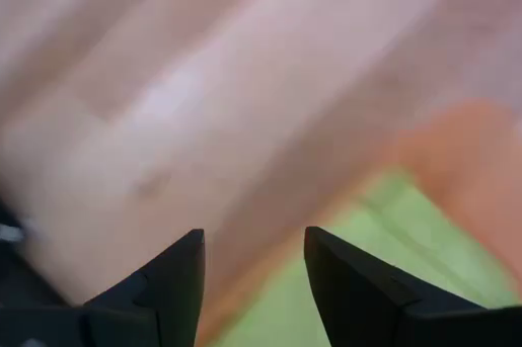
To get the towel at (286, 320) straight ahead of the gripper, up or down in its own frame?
down
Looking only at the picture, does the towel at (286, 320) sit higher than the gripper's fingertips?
no
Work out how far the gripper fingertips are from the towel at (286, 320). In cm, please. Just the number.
14.6
